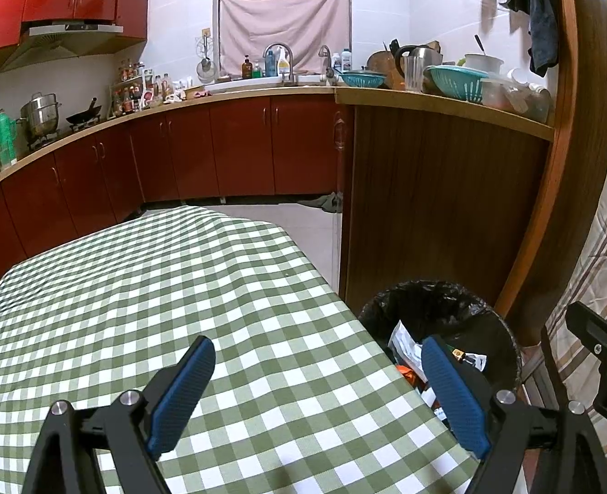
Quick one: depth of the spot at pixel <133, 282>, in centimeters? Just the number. 31.1
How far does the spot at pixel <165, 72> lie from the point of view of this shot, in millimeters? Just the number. 1794
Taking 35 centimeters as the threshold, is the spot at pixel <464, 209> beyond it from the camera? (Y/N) Y
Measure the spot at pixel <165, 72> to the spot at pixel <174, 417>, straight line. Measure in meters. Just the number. 2.534
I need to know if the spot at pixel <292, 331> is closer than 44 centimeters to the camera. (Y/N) Y
